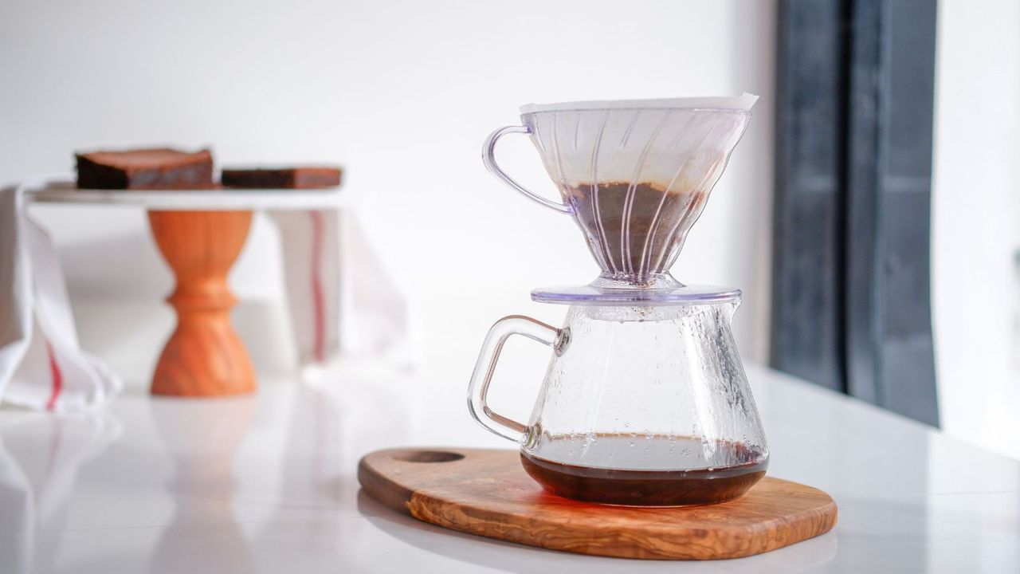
**Which is the bigger of the two objects in reality, the white tray or the pour over coffee maker?**
the white tray

**For the cake stand, is its width over 17 centimetres? Return a boolean.**
true

**What width must the gripper clear to close on the glass dripper cone? No need to be exact. Write numbers in words.**
twelve centimetres

**Which one is closer to the lens, the white cloth at <339, 290> or the glass dripper cone, in this image?**
the glass dripper cone

